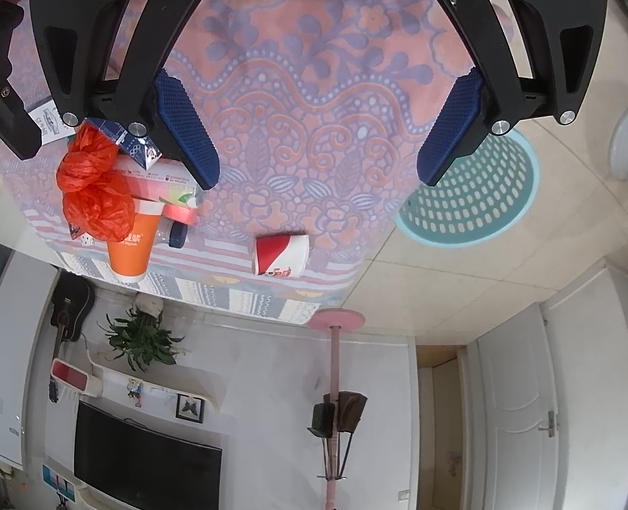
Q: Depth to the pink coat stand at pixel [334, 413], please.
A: about 1.31 meters
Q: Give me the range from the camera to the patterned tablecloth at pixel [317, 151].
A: about 0.26 meters
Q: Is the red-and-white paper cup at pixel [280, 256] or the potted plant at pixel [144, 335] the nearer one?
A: the red-and-white paper cup
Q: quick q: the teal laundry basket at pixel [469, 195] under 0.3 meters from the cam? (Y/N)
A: N
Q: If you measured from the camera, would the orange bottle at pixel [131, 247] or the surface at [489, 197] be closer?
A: the orange bottle at pixel [131, 247]
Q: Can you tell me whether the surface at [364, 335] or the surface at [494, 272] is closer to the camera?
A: the surface at [494, 272]
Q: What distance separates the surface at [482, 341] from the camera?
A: about 1.98 meters
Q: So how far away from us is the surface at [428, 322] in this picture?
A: about 1.72 meters
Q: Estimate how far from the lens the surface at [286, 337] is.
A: about 1.79 meters
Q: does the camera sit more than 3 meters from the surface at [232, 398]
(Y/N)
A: N
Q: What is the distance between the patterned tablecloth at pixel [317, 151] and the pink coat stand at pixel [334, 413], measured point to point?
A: about 1.44 meters
